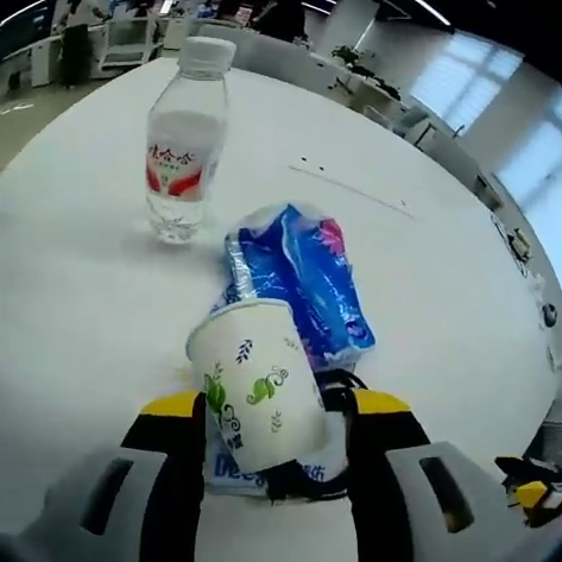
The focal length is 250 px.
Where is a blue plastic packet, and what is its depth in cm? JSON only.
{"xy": [285, 252], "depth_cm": 20.0}
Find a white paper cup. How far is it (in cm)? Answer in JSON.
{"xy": [246, 353], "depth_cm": 11.0}
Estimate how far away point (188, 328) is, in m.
0.190
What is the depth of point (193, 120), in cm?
12.4
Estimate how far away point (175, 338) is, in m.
0.182
